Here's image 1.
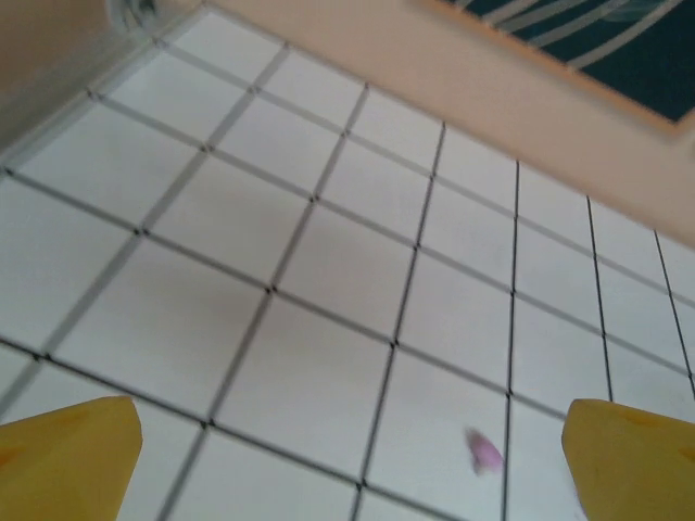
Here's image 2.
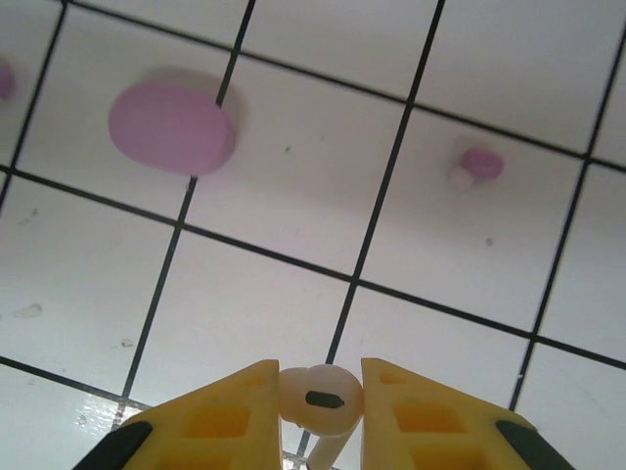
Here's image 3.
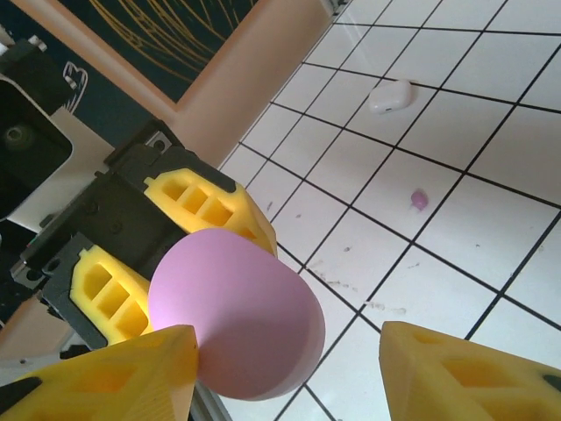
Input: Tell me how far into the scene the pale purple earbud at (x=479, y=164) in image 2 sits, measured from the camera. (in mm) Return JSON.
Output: {"result_mm": 195}
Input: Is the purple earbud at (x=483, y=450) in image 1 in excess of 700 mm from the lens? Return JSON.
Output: {"result": false}
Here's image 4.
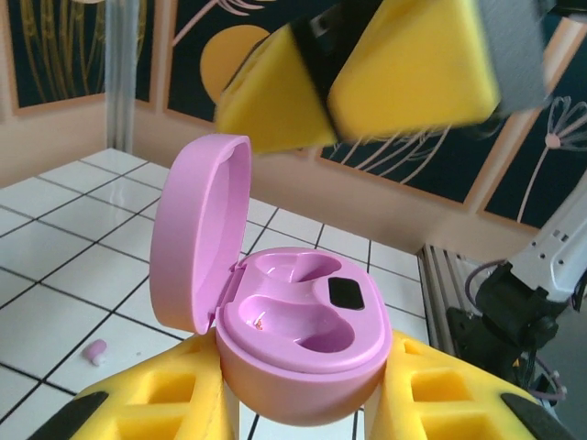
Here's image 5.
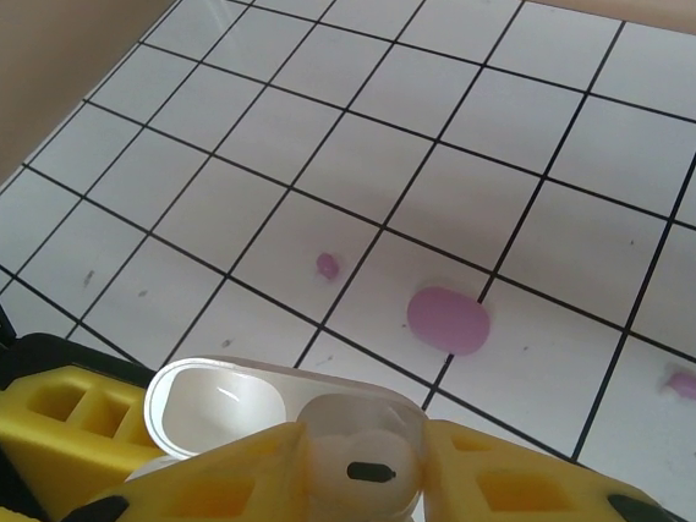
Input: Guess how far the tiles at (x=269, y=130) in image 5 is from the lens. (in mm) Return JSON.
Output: {"result_mm": 488}
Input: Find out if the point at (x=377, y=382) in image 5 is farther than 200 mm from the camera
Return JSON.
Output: {"result": true}
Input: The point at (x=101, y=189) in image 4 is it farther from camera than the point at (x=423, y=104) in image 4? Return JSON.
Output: {"result": true}
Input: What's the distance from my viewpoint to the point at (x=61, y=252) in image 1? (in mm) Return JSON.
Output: {"result_mm": 275}
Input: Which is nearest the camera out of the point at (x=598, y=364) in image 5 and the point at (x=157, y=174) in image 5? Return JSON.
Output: {"result": "point at (x=598, y=364) in image 5"}
